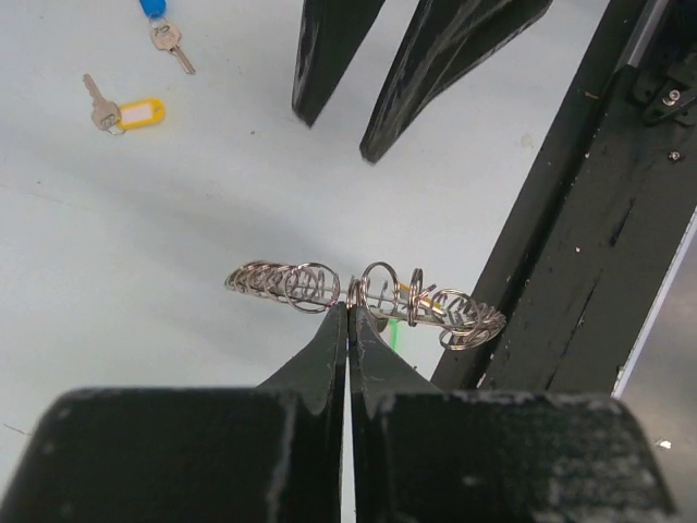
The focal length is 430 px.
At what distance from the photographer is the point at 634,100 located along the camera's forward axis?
1.329 ft

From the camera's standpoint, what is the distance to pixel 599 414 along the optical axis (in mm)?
34

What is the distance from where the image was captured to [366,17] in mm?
140

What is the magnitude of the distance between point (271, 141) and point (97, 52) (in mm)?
180

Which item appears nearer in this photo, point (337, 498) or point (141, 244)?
point (337, 498)

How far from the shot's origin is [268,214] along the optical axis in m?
0.391

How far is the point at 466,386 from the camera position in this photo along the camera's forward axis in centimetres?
40.0

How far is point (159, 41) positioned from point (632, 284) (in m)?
0.499

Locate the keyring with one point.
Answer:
[293, 282]

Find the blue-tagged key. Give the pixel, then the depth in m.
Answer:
(163, 29), 0.390 m

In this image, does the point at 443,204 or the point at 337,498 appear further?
the point at 443,204

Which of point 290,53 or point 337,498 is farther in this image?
point 290,53

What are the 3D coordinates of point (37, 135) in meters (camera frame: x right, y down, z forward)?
(-0.287, -0.118, 0.384)

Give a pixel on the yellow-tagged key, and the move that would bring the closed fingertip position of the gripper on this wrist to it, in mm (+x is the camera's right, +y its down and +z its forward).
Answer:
(126, 112), offset (-203, -156, 235)

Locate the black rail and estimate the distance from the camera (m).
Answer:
(577, 240), 0.401 m

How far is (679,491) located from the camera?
15.78 inches

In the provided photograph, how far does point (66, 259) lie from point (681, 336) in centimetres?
58.1

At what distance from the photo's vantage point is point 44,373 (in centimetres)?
37.8

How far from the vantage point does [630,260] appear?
0.402 m

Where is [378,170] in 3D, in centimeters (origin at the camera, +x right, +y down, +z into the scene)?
(2.4, -8.8, 39.7)

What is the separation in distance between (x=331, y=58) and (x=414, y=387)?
0.104 metres
